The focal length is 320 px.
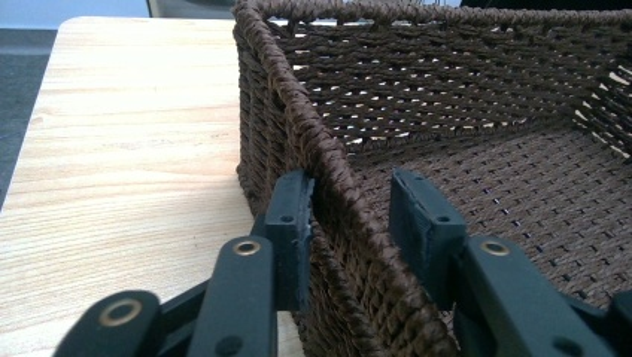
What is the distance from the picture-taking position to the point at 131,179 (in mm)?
224

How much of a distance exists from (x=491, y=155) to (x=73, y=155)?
33.0 centimetres

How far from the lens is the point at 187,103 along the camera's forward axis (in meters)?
0.285

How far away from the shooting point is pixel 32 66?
117.0 cm

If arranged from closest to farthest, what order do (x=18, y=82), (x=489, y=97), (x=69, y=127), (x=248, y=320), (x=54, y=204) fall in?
1. (x=248, y=320)
2. (x=54, y=204)
3. (x=69, y=127)
4. (x=489, y=97)
5. (x=18, y=82)

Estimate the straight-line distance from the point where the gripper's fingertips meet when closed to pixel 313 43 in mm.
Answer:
120

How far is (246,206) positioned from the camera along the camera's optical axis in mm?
225

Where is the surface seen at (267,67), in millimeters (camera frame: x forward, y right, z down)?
(135, -20, -46)

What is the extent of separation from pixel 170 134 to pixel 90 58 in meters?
0.133

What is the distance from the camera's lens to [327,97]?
8.57 inches

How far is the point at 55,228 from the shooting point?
19.2 centimetres

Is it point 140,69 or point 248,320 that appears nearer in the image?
point 248,320

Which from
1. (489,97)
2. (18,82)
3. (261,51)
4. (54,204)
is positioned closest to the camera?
(261,51)

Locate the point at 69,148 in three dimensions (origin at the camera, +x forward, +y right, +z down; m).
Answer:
(0.232, -0.179, -0.022)

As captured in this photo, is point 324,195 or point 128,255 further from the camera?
point 128,255

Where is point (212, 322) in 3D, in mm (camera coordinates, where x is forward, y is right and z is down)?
(52, -17, 23)

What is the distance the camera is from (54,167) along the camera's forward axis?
21.9 centimetres

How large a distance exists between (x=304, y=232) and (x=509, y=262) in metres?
0.044

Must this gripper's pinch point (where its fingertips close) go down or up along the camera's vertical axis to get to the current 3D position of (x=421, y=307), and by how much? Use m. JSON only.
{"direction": "down", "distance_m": 0.020}

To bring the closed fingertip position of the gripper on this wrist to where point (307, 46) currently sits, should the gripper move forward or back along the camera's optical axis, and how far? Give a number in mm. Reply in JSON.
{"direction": "forward", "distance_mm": 80}

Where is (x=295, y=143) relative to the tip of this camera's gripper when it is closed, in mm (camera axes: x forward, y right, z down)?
(1, -17, -20)

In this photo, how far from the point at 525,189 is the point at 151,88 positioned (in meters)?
0.332

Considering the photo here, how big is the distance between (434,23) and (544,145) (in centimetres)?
18.0

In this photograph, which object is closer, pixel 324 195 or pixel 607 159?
pixel 324 195

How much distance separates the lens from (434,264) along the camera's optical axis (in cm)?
7.8

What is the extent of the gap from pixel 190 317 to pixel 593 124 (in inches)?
16.02

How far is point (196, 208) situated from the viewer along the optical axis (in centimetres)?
21.7
